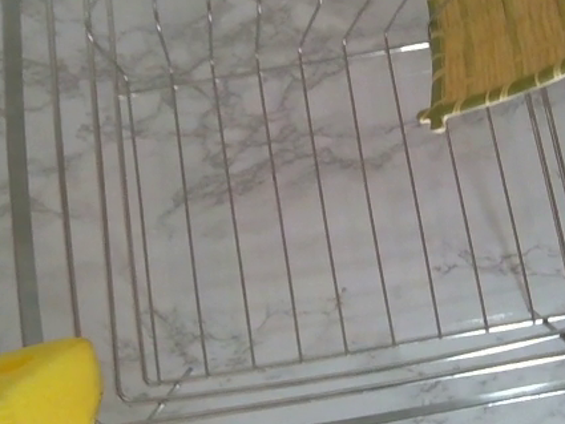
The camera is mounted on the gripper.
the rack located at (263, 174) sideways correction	7.0 cm to the left
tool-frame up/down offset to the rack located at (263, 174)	9.1 cm down
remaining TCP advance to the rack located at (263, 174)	26.8 cm
